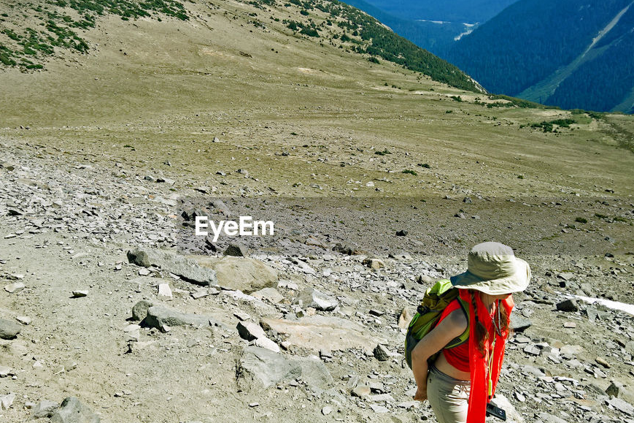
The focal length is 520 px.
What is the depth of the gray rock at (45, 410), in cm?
552.7
